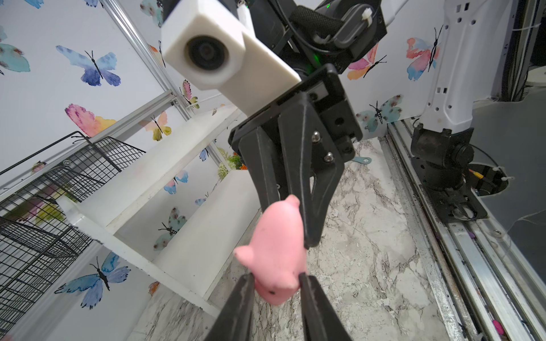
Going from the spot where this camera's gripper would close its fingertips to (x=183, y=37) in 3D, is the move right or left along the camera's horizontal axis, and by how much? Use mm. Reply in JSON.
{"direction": "left", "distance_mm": 37}

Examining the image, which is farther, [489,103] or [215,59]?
[489,103]

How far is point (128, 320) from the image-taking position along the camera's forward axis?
510 mm

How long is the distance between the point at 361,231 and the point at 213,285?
334 millimetres

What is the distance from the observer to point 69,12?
1.678 feet

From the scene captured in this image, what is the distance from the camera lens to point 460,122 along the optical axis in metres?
0.322

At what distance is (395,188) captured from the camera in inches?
19.51

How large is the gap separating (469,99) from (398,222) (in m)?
0.250

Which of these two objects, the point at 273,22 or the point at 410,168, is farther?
the point at 410,168

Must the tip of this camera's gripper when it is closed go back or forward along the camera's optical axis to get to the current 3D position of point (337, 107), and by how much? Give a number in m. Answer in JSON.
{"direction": "forward", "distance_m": 0.028}

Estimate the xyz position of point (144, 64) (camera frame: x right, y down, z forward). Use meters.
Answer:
(-0.461, -0.358, 0.671)

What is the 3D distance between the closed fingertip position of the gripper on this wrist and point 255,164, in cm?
6.3

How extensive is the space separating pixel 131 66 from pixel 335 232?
0.798 meters

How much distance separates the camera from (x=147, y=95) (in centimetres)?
66.4

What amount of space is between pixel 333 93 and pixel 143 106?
2.294 ft

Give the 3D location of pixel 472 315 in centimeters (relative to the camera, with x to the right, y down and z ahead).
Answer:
(29.9, 20.2, 28.9)

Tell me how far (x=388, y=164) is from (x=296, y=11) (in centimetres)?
52.1

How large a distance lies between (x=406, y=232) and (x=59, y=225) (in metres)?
0.759

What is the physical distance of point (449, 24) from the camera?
289 millimetres

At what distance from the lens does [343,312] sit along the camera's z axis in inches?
13.80

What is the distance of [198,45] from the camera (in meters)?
0.080

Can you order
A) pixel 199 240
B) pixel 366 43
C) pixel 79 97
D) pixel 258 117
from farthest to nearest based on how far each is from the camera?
pixel 79 97
pixel 199 240
pixel 366 43
pixel 258 117

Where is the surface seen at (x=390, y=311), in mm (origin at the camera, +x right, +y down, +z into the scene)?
(196, 219, 325)

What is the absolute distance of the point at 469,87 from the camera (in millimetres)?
299

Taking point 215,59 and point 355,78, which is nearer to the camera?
point 215,59

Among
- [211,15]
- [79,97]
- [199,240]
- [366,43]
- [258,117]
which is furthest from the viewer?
[79,97]

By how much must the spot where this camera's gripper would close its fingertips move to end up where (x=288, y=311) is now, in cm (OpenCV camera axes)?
(2.5, 21.1, 29.4)
